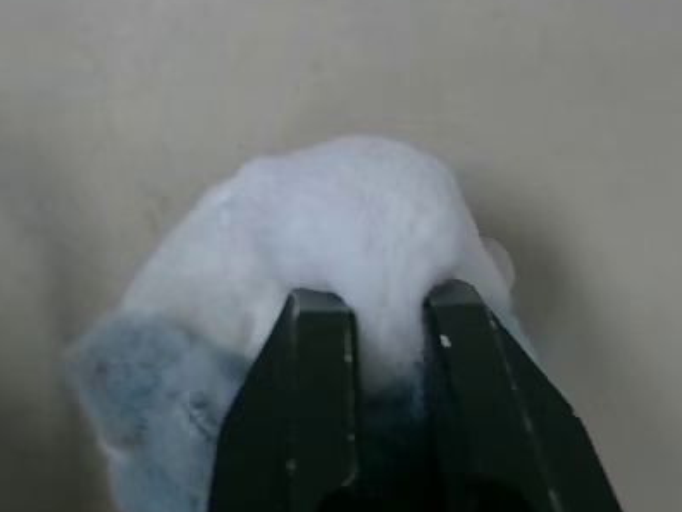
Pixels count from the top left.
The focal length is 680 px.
Would point (455, 426) be farther from the viewpoint than point (166, 324)?
=> no
Would you say point (279, 323) sits under 3.4 cm away from the camera?
=> no
What distance separates point (317, 340) from the camera in cm?
=> 7.8
Depth of point (290, 209) from the viewer in cm?
=> 9.6
How far is point (396, 188) from point (383, 238) in cm?
=> 0.8
What is the distance between the camera and point (396, 188) in cm?
=> 9.4
Please estimate how far point (455, 426) lies from point (317, 340). In cm, please.
=> 1.8
